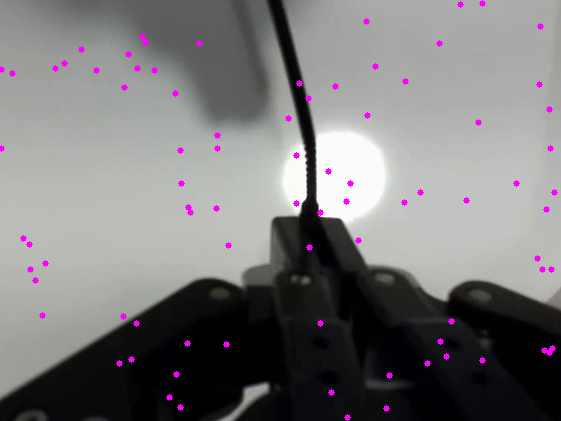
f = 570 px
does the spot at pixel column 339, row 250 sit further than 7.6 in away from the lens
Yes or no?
No.
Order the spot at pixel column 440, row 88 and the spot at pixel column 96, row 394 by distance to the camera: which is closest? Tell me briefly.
Closer: the spot at pixel column 96, row 394
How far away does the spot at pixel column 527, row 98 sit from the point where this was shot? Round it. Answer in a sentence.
The spot at pixel column 527, row 98 sits about 8 in away.
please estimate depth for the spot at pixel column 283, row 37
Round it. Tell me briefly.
Somewhere near 7 in.
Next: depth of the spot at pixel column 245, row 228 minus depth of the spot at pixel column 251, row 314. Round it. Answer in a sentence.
The spot at pixel column 245, row 228 is 4 in farther back.
